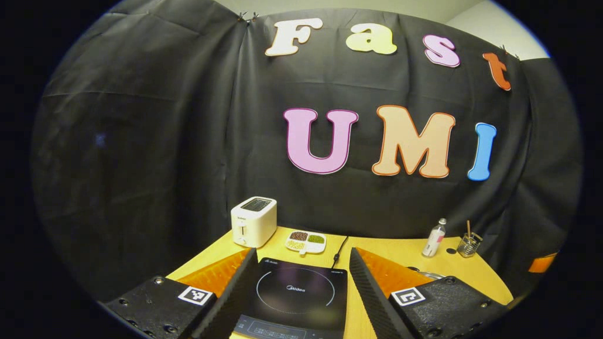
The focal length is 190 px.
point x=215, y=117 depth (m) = 0.861
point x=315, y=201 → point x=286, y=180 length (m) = 0.180
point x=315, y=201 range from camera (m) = 0.856
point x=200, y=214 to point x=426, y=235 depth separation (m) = 0.126
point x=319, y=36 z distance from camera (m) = 0.725
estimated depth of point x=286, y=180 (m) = 0.891
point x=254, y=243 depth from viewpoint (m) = 0.647
